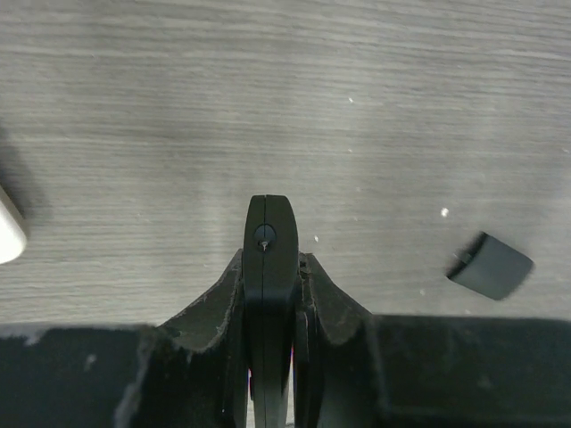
**camera to the spot at (417, 63) distance pls
A. 30.8 centimeters
B. 18.5 centimeters**
B

**So which is further, the spot at (278, 244) or the spot at (508, 109)?
A. the spot at (508, 109)
B. the spot at (278, 244)**
A

**Judge whether the spot at (484, 150) lies more than 30 centimeters away from the camera.
A. Yes
B. No**
B

**Give the depth of the spot at (545, 180) relative to the camera.
A. 23.9 centimeters
B. 7.9 centimeters
C. 13.7 centimeters
D. 4.5 centimeters**
A

**checking depth order, the spot at (360, 117) or the spot at (361, 313) nearer the camera?
A. the spot at (360, 117)
B. the spot at (361, 313)**
B

**The spot at (484, 150) to the spot at (361, 313), how far?
A. 8.0 centimeters
B. 17.2 centimeters**
B

